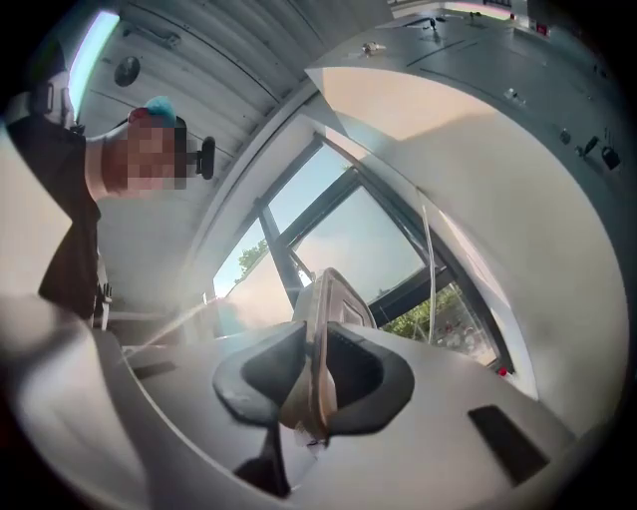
Prompt: Looking at this photo, what's the depth of pixel column 453, row 215? Measure in m.
Response: 0.397 m

Prompt: Distance of pixel column 447, row 224 from the lens? Measure in m.
Response: 0.477 m

Prompt: How far is pixel column 441, row 237 from where the picture was taken? Measure in m.
Response: 0.623 m

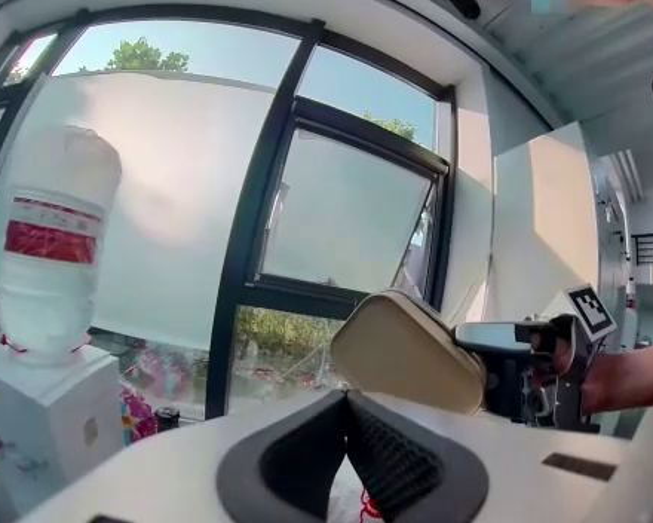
Prompt: Looking at this photo, what's the depth of pixel column 407, row 287? Measure in m.
Response: 1.238 m

Prompt: Distance of pixel column 276, row 149 from the lens? Measure in m.
Response: 0.890 m

Prompt: How far is the container near column 407, row 349 from where the picture was taken? Measure in m.
Response: 0.207 m

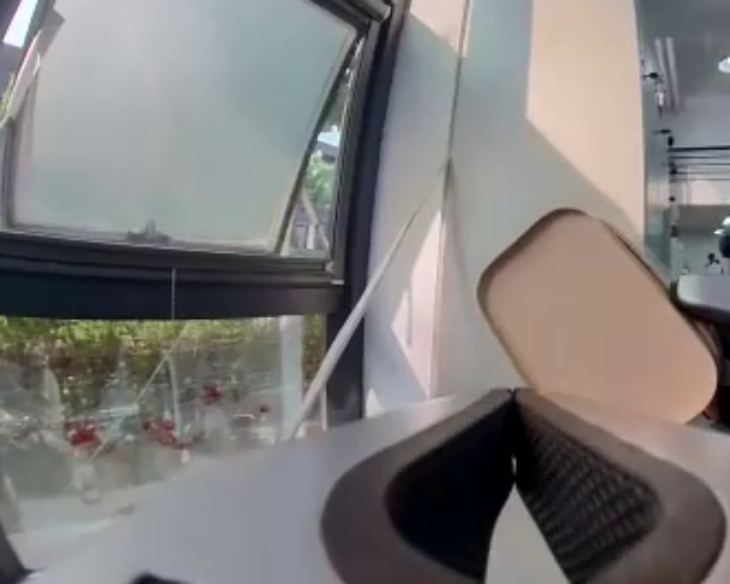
Prompt: Looking at this photo, what's the depth of the container near column 600, row 316? Measure in m.
Response: 0.175 m

Prompt: Distance of pixel column 561, row 40 from the lens? Measure in m.
Response: 0.464 m

Prompt: How far is pixel column 636, row 391 from where the picture was taken? Measure in m.
Response: 0.162 m

